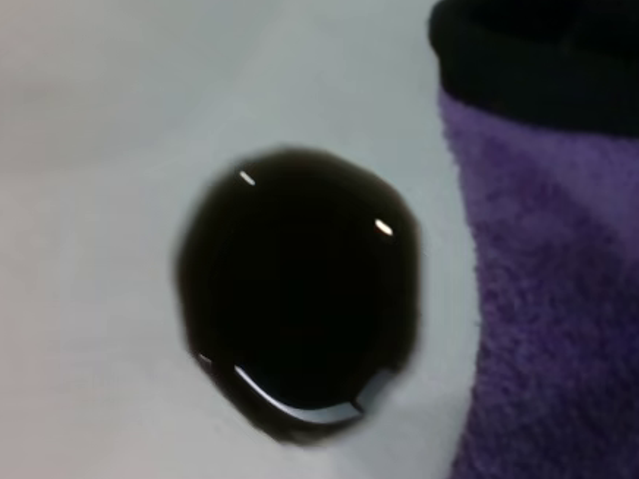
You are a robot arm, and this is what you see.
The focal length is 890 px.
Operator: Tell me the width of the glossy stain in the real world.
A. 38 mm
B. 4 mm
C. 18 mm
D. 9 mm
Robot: A. 38 mm
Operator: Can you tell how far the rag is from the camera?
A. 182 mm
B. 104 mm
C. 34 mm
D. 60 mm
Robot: B. 104 mm
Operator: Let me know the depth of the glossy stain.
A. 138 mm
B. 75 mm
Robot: A. 138 mm
